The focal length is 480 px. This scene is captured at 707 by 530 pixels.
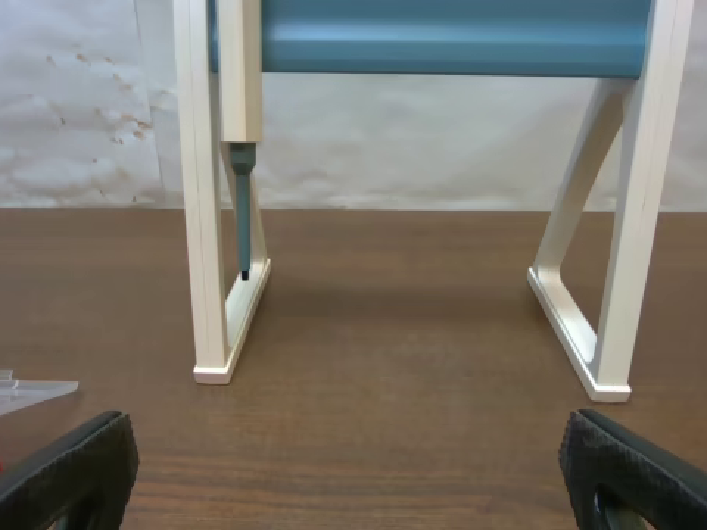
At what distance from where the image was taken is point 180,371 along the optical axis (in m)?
0.36

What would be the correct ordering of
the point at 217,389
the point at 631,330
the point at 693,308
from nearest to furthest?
the point at 631,330 < the point at 217,389 < the point at 693,308

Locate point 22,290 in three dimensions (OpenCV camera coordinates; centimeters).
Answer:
(-31.6, 2.5, 45.4)

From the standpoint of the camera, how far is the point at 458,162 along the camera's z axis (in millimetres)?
610

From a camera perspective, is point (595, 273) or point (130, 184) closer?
point (595, 273)

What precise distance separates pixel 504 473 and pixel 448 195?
40.4cm

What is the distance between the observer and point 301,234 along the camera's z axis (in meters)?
0.56

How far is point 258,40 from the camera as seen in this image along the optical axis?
28.2 cm

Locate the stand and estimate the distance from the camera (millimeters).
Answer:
(439,36), 280 millimeters

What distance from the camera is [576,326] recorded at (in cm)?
39.0

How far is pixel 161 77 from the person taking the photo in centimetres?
56.0

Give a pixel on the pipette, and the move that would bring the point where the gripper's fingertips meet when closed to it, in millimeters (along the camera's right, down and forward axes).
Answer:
(240, 192), offset (-71, -78, 209)

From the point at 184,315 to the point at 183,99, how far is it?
7.74 inches

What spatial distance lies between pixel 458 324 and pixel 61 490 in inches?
14.55

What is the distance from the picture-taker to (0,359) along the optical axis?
0.37m

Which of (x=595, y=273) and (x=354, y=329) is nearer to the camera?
(x=354, y=329)

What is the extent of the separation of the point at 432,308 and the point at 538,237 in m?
0.20

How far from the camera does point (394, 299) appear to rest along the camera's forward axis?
0.45 metres

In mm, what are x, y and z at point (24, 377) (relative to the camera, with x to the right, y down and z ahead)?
(-245, 84, 354)
